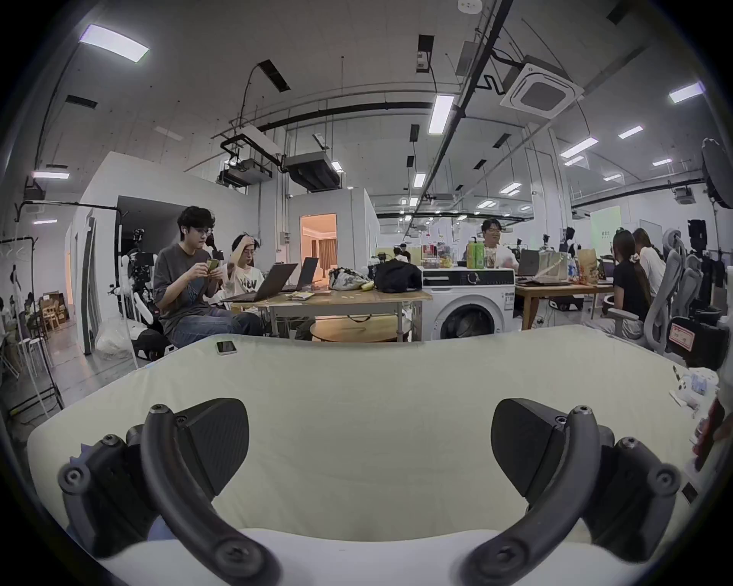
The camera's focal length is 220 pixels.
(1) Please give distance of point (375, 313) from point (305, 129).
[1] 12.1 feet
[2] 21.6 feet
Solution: 2
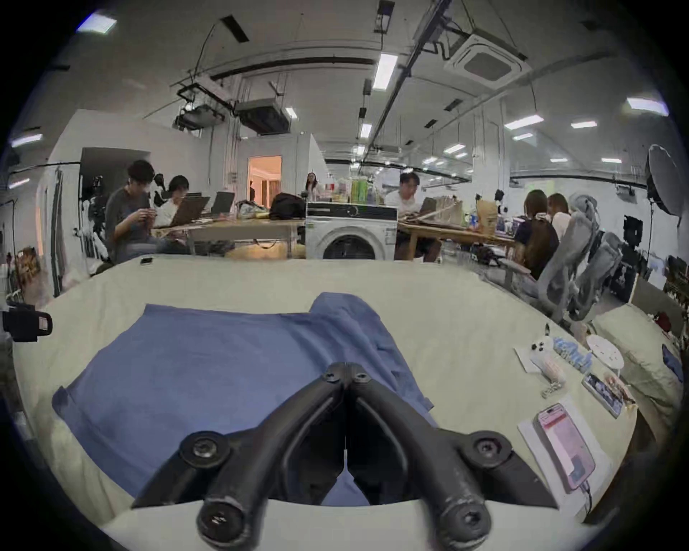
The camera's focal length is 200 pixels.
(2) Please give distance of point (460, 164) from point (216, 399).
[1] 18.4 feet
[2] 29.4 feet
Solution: 2
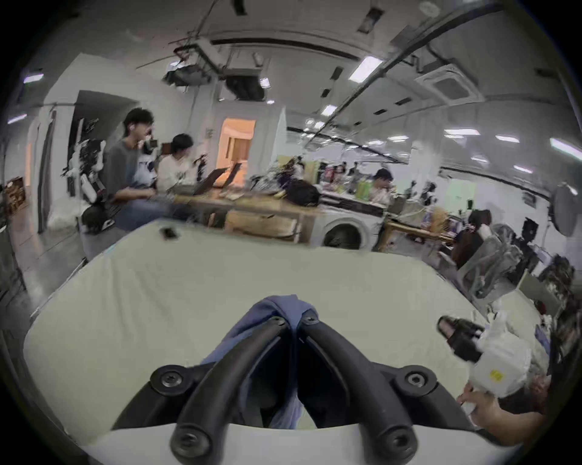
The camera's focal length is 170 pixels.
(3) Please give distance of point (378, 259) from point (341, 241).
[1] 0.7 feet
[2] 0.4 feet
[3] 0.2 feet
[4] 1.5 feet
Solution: 4
